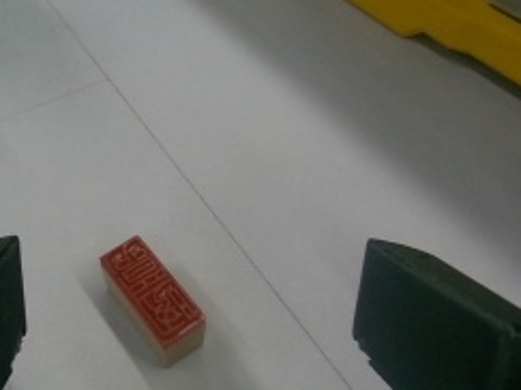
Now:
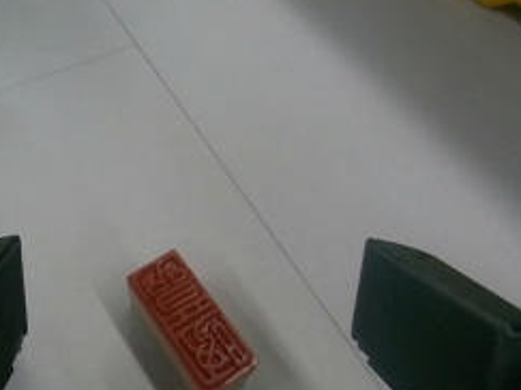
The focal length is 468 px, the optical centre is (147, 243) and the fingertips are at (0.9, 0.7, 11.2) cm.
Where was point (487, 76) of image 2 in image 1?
[403, 91]
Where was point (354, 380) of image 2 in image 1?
[294, 338]
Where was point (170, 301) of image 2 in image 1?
[134, 273]
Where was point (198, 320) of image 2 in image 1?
[156, 287]
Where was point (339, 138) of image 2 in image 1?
[281, 146]
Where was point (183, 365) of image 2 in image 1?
[144, 322]
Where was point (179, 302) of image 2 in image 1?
[141, 274]
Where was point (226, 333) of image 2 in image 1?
[179, 296]
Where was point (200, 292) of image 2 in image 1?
[158, 266]
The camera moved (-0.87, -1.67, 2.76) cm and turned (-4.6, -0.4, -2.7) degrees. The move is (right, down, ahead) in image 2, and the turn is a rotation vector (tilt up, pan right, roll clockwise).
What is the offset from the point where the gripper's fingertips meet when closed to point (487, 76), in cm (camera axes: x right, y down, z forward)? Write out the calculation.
Same point in image 1: (403, 91)
Lens distortion: small
Corrected for the turn = (403, 91) rotated by (4.6, 0.4, 2.7) degrees = (423, 60)
Shift in x = 423 - 487 = -64 px
Pixels from centre = 423 - 147 = 276 px
Depth = (focal length * move right - pixels from centre * move ahead) / shift = (468 * (-0.87) - 276 * 2.76) / (-64) = (-407.16 - 761.76) / (-64) = -1168.92 / (-64) = 18.3 cm
Right of the camera: about 13.5 cm
Down from the camera: about -6.6 cm
From the fingertips = (right, down, depth) - fingertips = (13.5, -6.6, 18.3) - (0.9, 0.7, 11.2) = (12.6, -7.3, 7.1) cm
Between the fingers? no
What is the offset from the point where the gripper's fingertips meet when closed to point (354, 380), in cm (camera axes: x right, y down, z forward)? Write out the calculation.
Same point in image 1: (294, 338)
Lens distortion: small
Corrected for the turn = (294, 338) rotated by (4.6, 0.4, 2.7) degrees = (292, 306)
Shift in y = 306 - 380 = -74 px
Pixels from centre = 306 - 243 = 63 px
Depth = (focal length * move down - pixels from centre * move ahead) / shift = (468 * (-1.67) - 63 * 2.76) / (-74) = (-781.56 - 173.88) / (-74) = -955.44 / (-74) = 12.9 cm
Right of the camera = (x - centre x) * depth / focal length = (354 - 147) * 12.9 / 468 = 5.7 cm
Down from the camera = (y - centre y) * depth / focal length = (380 - 243) * 12.9 / 468 = 3.8 cm
From the fingertips = (right, down, depth) - fingertips = (5.7, 3.8, 12.9) - (0.9, 0.7, 11.2) = (4.8, 3.1, 1.7) cm
Between the fingers? no
